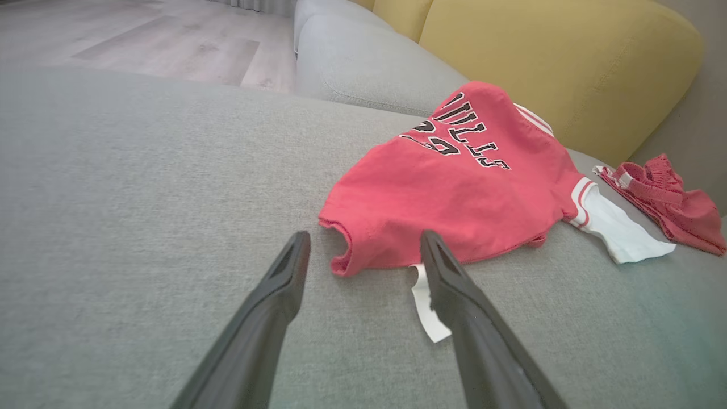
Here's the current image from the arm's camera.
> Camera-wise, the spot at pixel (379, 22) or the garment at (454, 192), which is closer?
the garment at (454, 192)
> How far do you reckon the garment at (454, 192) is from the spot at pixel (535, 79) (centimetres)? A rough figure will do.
74cm
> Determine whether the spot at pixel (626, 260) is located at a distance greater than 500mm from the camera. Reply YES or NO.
NO
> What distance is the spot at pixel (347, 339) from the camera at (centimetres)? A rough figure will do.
15cm
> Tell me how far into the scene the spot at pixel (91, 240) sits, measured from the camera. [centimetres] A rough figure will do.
15cm
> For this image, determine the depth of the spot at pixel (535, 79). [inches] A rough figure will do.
29in
